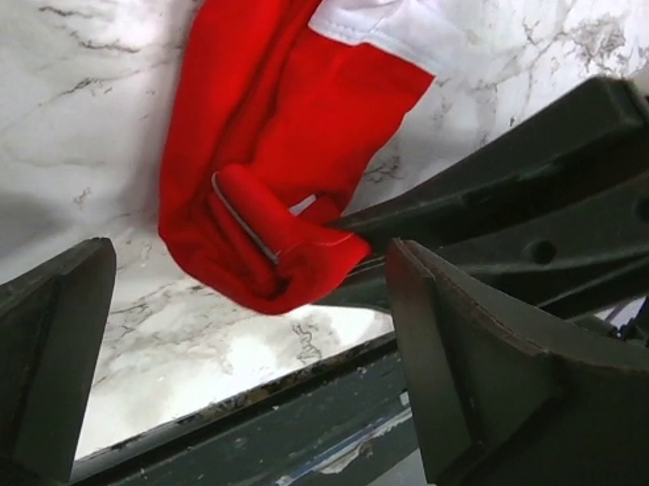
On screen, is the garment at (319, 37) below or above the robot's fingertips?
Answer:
Above.
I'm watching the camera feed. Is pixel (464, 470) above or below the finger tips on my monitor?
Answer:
Below.
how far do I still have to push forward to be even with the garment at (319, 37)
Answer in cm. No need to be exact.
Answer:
Approx. 7 cm.
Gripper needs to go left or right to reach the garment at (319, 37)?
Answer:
Right.
